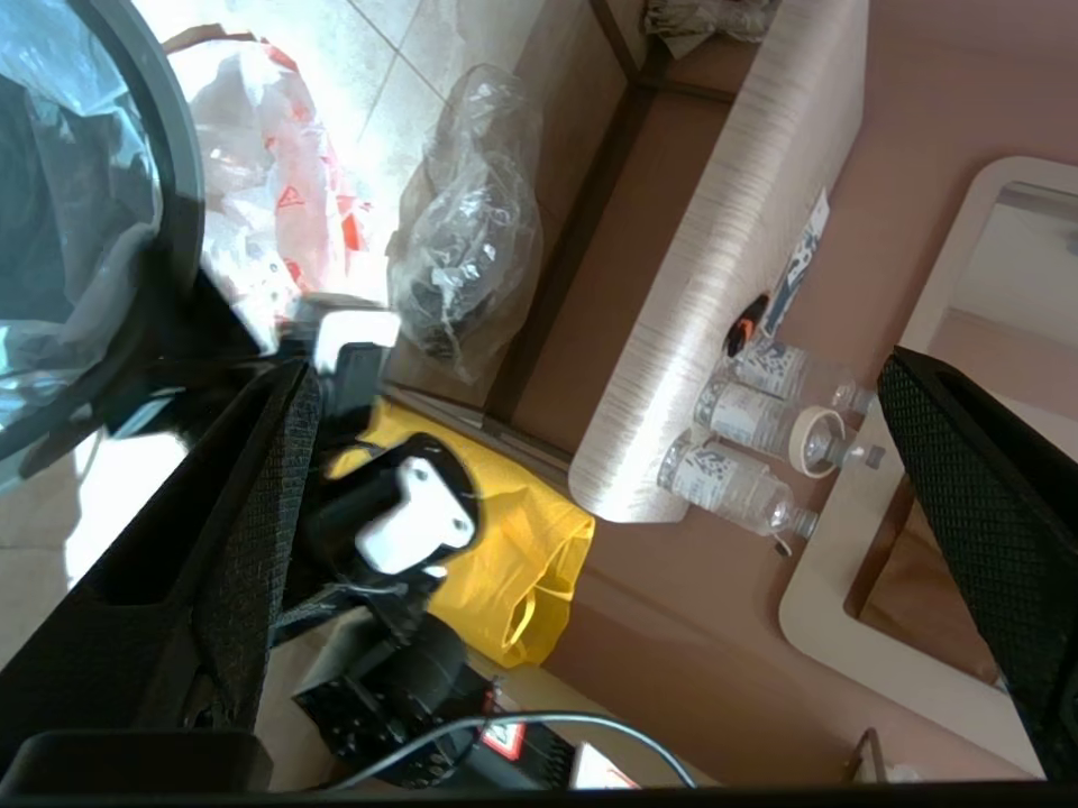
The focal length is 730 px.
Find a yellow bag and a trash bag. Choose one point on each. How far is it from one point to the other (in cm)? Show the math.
Yellow bag: pixel (506, 593), depth ~ 85.5 cm
Trash bag: pixel (462, 267), depth ~ 83.8 cm
Gap across the image ~ 38.0 cm
Depth gap = 85.5 - 83.8 = 1.7 cm
Distance = sqrt(gap across the image**2 + depth gap**2) = sqrt(38.0**2 + 1.7**2) = 38.0 cm
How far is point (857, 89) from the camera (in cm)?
93.3
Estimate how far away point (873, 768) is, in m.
0.92
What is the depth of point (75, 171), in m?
0.34
